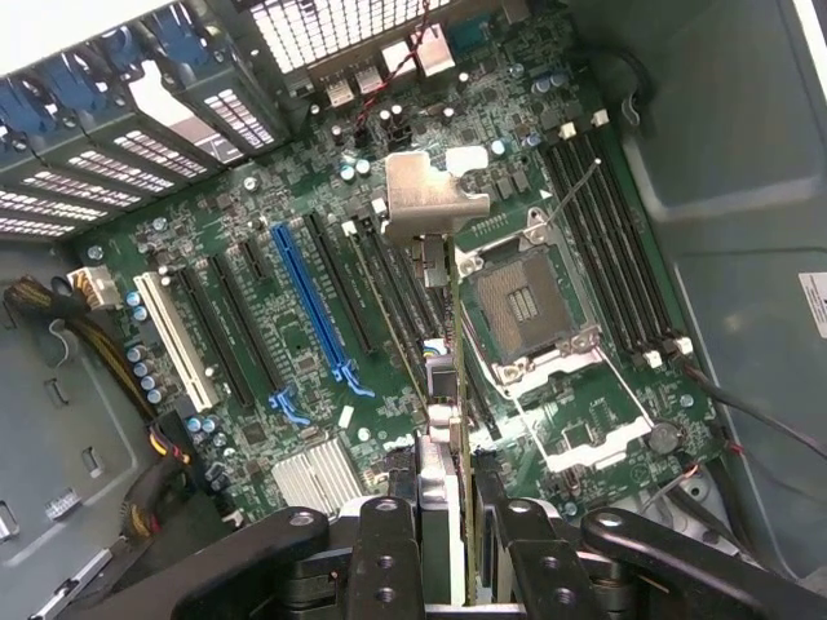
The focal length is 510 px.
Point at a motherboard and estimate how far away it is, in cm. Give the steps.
Location: (308, 323)
Opposite edges: (184, 422), (645, 216)
Span in pixels = √((645 - 184)² + (422 - 216)²) = 505 px
Physical span ≈ 30.6 cm
Distance from the camera = focal length × physical span / span in pixels = 510 × 30.6 / 505 = 30.9 cm
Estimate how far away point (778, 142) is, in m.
0.20
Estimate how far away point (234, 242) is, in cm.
30.0
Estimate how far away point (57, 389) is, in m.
0.25
